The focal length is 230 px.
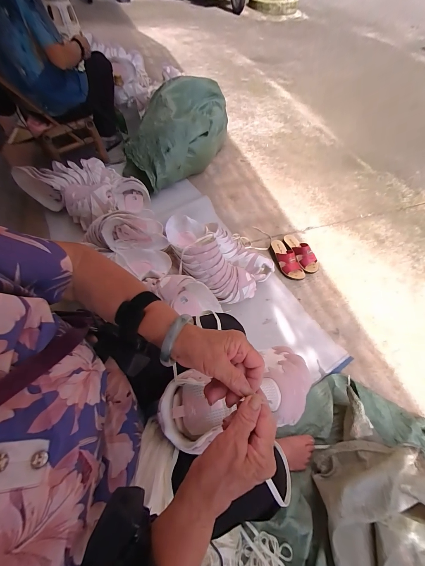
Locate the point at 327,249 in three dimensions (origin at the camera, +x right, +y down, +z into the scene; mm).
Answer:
(579, -170, 1177)

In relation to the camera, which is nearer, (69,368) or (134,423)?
(69,368)

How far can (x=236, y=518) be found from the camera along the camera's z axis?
35.4 centimetres

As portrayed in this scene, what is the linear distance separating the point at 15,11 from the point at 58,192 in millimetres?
594

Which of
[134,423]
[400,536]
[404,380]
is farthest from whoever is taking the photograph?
[404,380]

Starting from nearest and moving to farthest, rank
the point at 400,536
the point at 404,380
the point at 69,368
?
the point at 69,368 < the point at 400,536 < the point at 404,380

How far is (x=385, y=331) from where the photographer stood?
94.8cm

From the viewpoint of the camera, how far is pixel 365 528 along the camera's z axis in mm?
629

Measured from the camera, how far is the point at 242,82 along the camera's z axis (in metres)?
2.159

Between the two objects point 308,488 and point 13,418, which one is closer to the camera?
point 13,418

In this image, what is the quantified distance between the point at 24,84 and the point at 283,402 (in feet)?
4.872

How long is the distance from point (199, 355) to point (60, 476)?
0.162 meters

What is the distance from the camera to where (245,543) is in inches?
23.52

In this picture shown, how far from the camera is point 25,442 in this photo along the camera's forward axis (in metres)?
0.204

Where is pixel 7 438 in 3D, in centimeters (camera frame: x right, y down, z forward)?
(-17.1, 13.0, 19.5)

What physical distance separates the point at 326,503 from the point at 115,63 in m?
2.205

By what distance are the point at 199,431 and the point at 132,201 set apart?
1074mm

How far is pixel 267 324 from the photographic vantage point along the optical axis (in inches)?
36.74

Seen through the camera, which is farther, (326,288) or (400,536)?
(326,288)

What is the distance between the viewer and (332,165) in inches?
61.17

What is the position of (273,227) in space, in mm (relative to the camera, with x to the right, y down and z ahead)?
(317, -287, 1217)

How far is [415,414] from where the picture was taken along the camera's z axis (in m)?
0.799

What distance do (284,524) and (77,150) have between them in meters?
1.765
